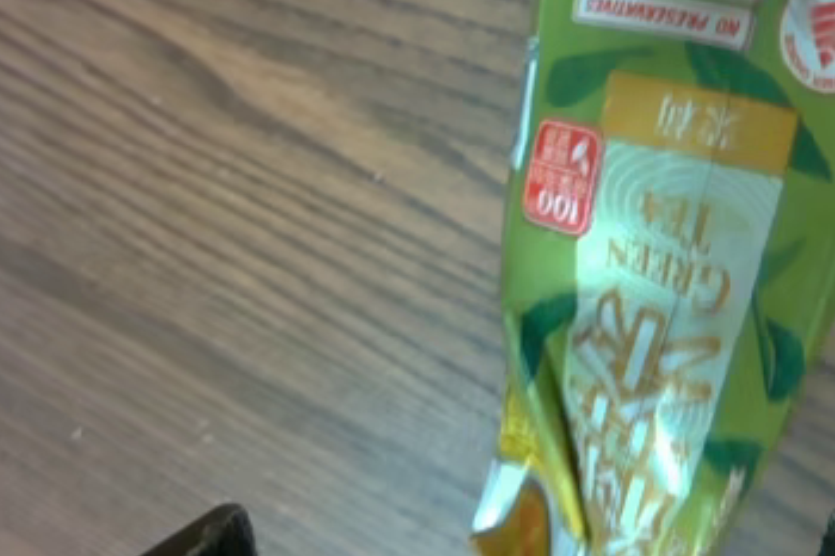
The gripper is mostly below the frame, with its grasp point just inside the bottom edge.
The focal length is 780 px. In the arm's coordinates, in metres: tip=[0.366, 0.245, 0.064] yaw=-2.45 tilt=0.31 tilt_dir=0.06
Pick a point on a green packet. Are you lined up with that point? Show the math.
Green packet: pixel (743, 15)
Going straight down, the gripper lands at: (576, 448)
Offset right in the picture: about 0.021 m
Offset up in the picture: about 0.064 m
Picture right, in the arm's axes = (cos(yaw), sin(yaw)) = (cos(-2.45), sin(-2.45)) = (-0.770, -0.638)
Picture up, in the arm's axes = (-sin(yaw), cos(yaw)) = (0.638, -0.770)
Move = offset right * picture right + offset up * picture up = 0.021 * (-0.770, -0.638) + 0.064 * (0.638, -0.770) = (0.025, -0.063) m
Goal = tip + move = (0.366, 0.245) + (0.025, -0.063) = (0.391, 0.182) m
Length of the move = sqrt(0.025^2 + (-0.063)^2) = 0.068 m
Lined up (within 0.02 m)? 0.068 >= 0.02, so no
